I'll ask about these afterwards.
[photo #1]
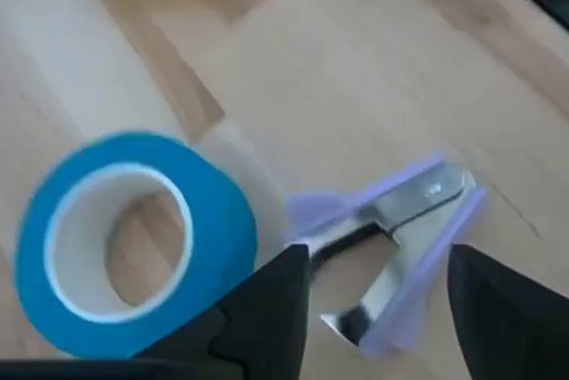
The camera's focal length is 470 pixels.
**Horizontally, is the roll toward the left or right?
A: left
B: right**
A: left

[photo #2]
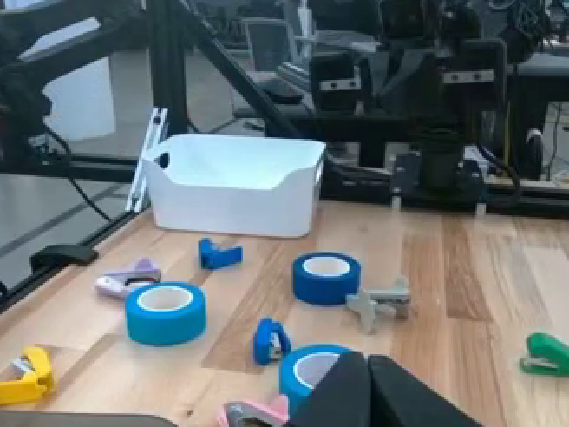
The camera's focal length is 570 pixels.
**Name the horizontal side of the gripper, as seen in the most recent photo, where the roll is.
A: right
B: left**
B: left

